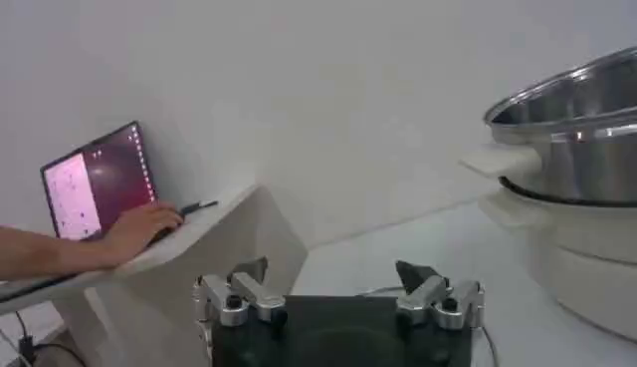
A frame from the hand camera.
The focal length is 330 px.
The camera sees the spot at (x=545, y=348) at a depth of 13.0 inches.
The spot at (x=129, y=151) has a depth from the camera of 30.5 inches.
Between the spot at (x=169, y=277) and the spot at (x=170, y=229), the one that lies farther from the camera is the spot at (x=169, y=277).
Relative to the camera, the spot at (x=40, y=143) sits at a depth of 33.7 inches.
From the look of it, the spot at (x=59, y=135) is 33.0 inches from the camera.
In this image, the depth of the spot at (x=435, y=30) is roughly 23.7 inches.
The spot at (x=59, y=135) lies at a distance from the spot at (x=129, y=151) of about 9.2 inches.
